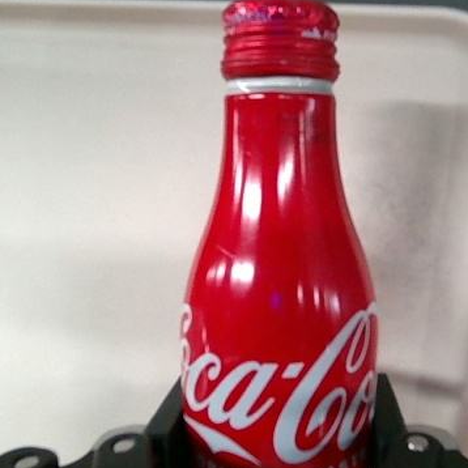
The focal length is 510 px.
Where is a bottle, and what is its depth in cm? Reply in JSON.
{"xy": [279, 322], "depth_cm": 10.6}
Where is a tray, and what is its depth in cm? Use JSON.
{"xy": [55, 126], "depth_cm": 22.5}
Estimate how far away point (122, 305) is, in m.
0.211
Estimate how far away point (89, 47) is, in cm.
22.2
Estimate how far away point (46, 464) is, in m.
0.101
